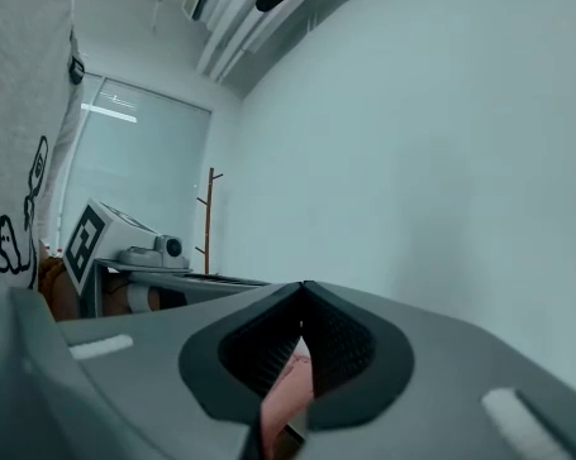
**Question:** What's the depth of pixel (290, 97) in this frame? Give it in centimeters. A rough figure will do.
**Answer:** Pixel (290, 97) has a depth from the camera of 102 cm.

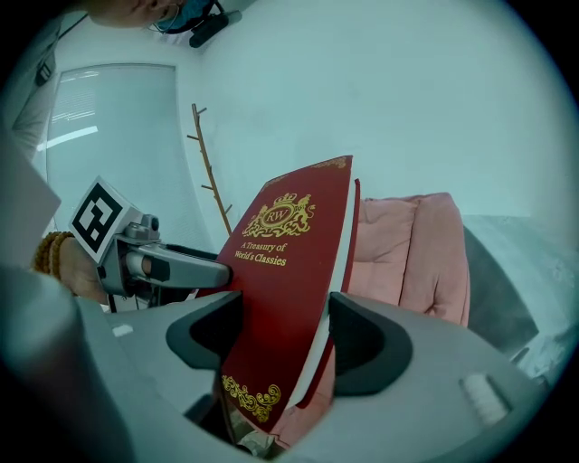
**Question:** What's the depth of pixel (169, 178) in this frame? Give it in centimeters. A rough figure will do.
**Answer:** Pixel (169, 178) has a depth from the camera of 84 cm.

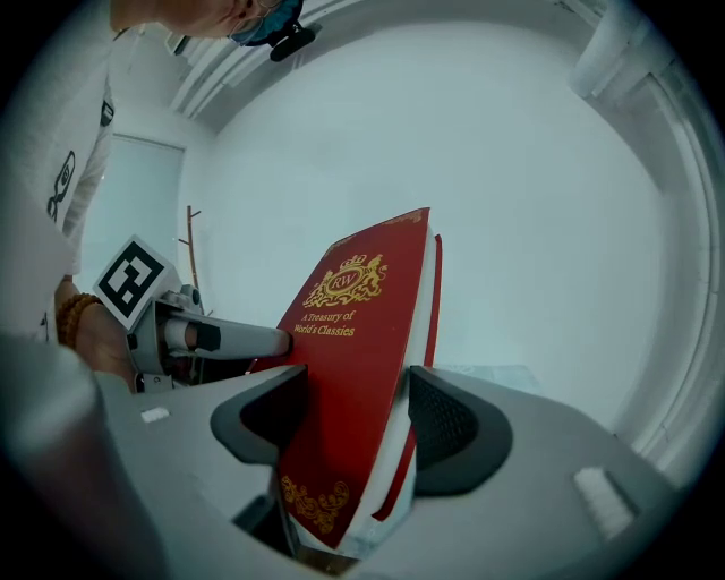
**Question:** What's the depth of pixel (274, 215) in this frame? Give it in centimeters. A rough figure will do.
**Answer:** Pixel (274, 215) has a depth from the camera of 86 cm.

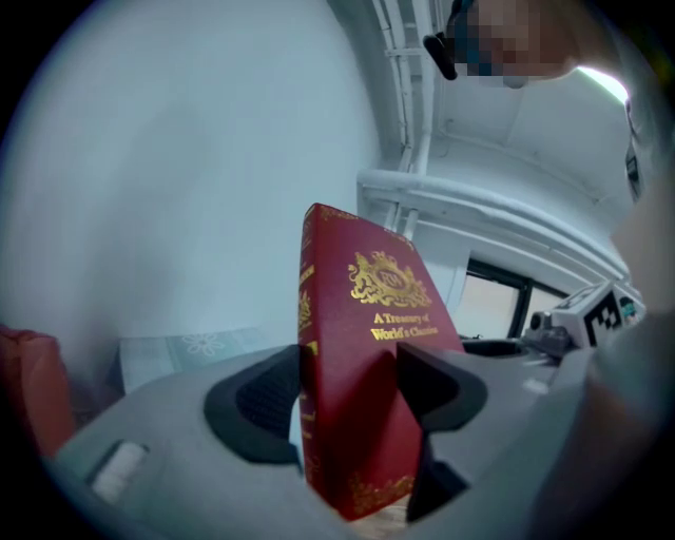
**Question:** What's the depth of pixel (273, 307) in this frame? Give it in centimeters. A rough figure will do.
**Answer:** Pixel (273, 307) has a depth from the camera of 85 cm.

